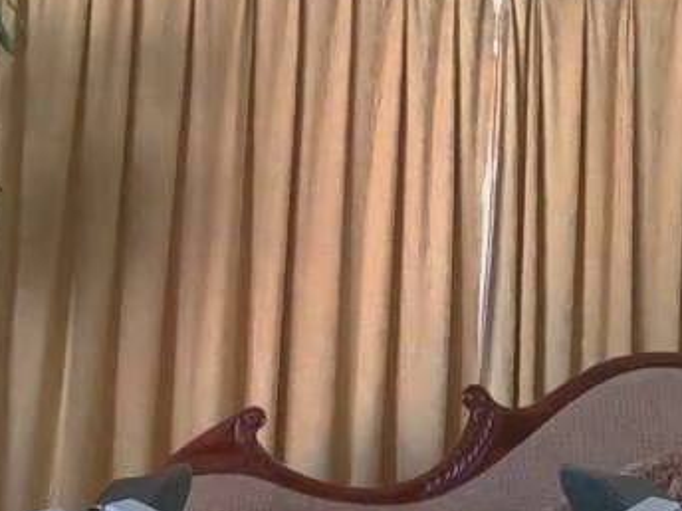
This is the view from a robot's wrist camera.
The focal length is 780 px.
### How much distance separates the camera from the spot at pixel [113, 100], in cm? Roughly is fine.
252 centimetres

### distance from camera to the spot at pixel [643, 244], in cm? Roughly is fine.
266 centimetres

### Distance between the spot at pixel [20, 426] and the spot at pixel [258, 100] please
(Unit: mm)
1273 millimetres

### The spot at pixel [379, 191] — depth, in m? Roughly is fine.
2.55 metres

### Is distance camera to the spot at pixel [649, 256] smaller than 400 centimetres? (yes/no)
yes

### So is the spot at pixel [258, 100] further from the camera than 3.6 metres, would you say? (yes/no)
no

